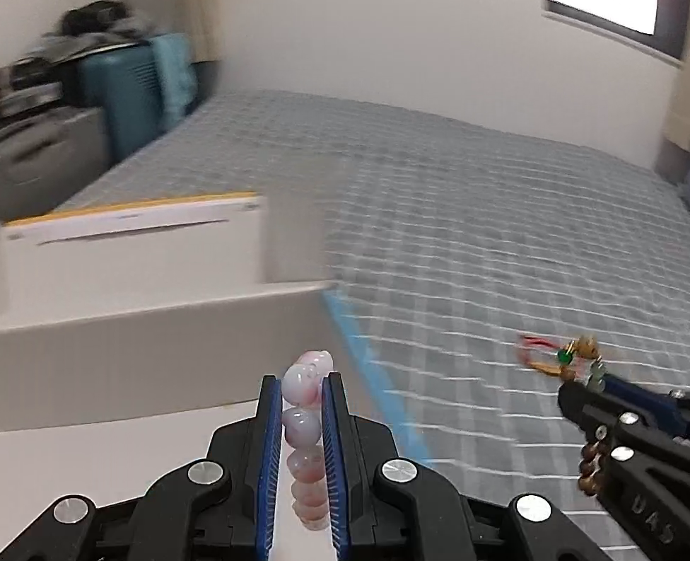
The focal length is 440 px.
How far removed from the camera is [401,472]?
7.6cm

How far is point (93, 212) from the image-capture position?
46.7 cm

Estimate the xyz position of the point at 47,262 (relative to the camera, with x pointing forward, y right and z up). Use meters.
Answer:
(0.443, -0.364, 0.024)

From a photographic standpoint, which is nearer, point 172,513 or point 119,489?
point 172,513

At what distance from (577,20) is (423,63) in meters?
0.51

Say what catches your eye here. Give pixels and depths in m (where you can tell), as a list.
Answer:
- pale pink bead bracelet (305, 429)
- open white box (133, 347): 0.299 m

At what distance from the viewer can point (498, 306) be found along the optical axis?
56.9 centimetres

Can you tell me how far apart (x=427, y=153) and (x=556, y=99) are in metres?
0.50

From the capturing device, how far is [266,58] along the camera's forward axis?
1210 millimetres

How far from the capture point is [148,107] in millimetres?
961

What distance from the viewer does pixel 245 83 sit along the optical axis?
126.4 centimetres

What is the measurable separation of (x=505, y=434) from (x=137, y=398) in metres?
0.34

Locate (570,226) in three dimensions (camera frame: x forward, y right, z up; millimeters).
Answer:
(836, 483, 115)

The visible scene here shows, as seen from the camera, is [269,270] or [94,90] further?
[94,90]

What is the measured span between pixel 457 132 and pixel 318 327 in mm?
972

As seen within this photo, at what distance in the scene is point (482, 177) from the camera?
977 millimetres

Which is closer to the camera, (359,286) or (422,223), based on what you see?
(359,286)

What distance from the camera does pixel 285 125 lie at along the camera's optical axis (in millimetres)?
1086
